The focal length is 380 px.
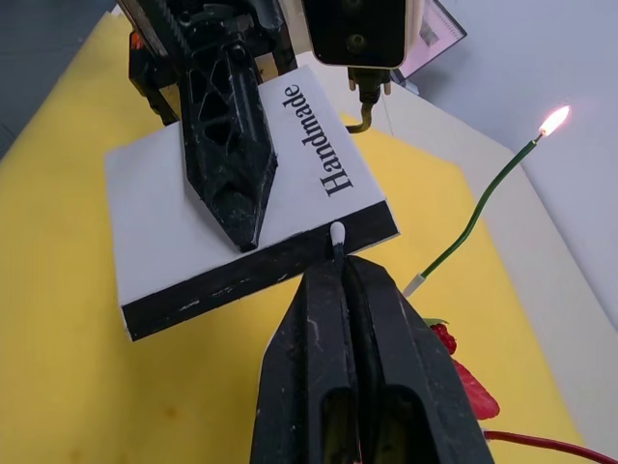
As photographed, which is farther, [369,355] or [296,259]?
[296,259]

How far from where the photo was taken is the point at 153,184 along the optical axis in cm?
12.5

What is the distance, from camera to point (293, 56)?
0.466ft

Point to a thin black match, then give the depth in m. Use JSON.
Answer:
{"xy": [337, 243], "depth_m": 0.106}

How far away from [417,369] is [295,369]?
20mm

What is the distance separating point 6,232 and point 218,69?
0.494 feet

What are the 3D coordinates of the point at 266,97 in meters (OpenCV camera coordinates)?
(-0.015, -0.048, 0.135)

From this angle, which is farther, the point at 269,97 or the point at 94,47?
the point at 94,47

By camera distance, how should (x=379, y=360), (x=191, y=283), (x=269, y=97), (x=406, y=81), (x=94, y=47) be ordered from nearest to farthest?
(x=379, y=360) → (x=191, y=283) → (x=269, y=97) → (x=94, y=47) → (x=406, y=81)

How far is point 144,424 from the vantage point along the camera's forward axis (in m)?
0.177

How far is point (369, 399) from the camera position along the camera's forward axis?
63mm

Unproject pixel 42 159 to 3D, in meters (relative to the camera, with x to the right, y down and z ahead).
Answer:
(-0.161, -0.043, 0.223)

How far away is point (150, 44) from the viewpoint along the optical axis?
0.127 m

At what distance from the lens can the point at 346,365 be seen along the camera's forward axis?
6.2 centimetres

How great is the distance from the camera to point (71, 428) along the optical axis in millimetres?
163

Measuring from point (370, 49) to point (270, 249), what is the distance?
0.098 m

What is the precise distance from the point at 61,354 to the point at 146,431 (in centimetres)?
5.4

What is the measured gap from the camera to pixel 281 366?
6.5cm
